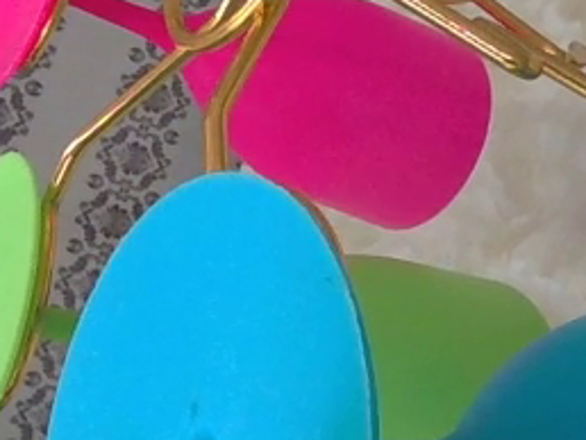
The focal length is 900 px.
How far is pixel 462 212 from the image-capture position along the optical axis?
53.9 cm

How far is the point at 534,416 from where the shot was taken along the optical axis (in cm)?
13.5

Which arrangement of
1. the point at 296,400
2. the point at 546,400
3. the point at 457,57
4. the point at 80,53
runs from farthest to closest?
the point at 80,53 > the point at 457,57 > the point at 546,400 > the point at 296,400

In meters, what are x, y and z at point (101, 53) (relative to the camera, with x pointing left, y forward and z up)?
(0.169, 0.792, 0.149)

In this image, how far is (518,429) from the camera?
13.4 centimetres

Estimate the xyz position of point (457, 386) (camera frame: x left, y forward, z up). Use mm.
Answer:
(-45, 248, -46)

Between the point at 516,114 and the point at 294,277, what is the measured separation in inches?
17.74

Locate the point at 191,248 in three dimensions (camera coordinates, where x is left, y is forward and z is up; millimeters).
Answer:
(13, 113, -3)

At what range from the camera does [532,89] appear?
51.5 centimetres

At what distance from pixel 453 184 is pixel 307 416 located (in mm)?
250

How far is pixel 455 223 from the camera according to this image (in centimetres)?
54.3

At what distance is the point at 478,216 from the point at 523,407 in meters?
0.40

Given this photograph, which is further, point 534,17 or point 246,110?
point 534,17

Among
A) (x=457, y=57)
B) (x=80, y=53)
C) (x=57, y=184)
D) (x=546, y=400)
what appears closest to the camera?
(x=546, y=400)

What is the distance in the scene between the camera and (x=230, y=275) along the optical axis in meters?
0.11

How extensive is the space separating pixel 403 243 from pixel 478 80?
25.4cm

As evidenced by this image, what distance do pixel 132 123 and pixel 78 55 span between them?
0.08 metres

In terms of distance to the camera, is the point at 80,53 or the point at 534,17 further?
the point at 80,53

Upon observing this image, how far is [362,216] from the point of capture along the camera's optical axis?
344 mm

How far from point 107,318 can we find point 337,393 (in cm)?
5.1

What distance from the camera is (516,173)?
0.51 meters

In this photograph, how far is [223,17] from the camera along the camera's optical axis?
193 millimetres

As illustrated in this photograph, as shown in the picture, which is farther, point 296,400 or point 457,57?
point 457,57
